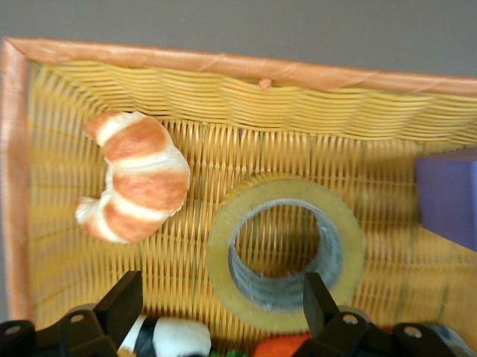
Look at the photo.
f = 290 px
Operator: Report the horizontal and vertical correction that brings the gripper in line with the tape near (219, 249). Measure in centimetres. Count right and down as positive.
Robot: -0.5, -1.2
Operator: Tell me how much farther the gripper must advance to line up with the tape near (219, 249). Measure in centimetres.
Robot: 3.8
